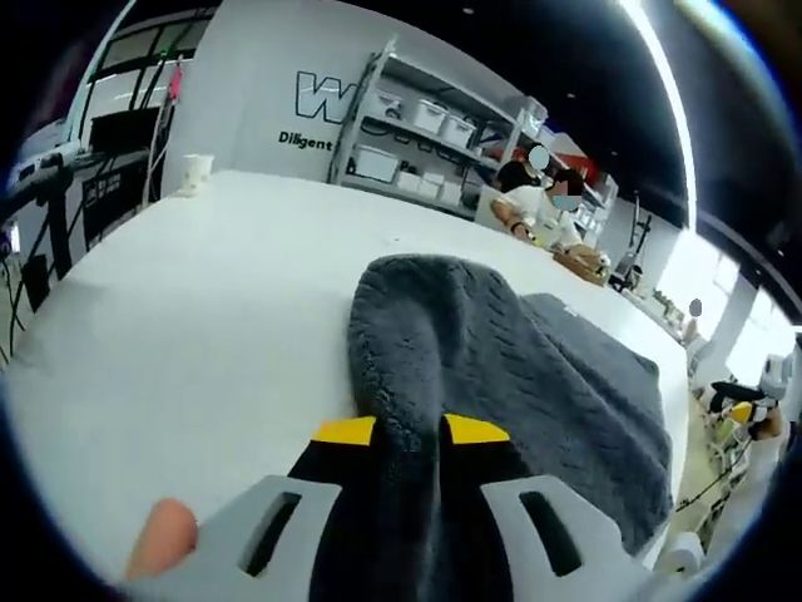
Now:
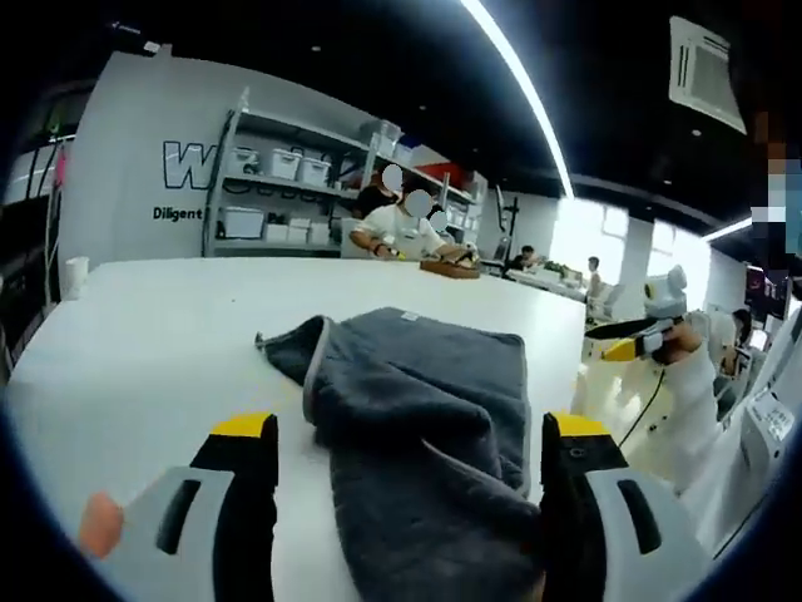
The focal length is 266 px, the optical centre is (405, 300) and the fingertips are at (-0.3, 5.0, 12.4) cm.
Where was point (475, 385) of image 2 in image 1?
[637, 405]
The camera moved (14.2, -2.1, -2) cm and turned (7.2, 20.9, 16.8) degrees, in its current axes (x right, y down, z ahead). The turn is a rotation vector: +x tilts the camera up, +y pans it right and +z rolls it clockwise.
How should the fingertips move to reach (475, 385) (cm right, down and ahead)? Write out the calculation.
In image 1: (637, 405)
Lens distortion: too large to triangulate
Depth by eye: about 32.9 cm
Right of the camera: about 9.1 cm
Down from the camera: about 11.2 cm
From the fingertips = (right, down, depth) - fingertips = (9.1, 11.2, 32.9) - (-0.3, 5.0, 12.4) = (9.4, 6.2, 20.5) cm
Is that point where the fingertips would close? no
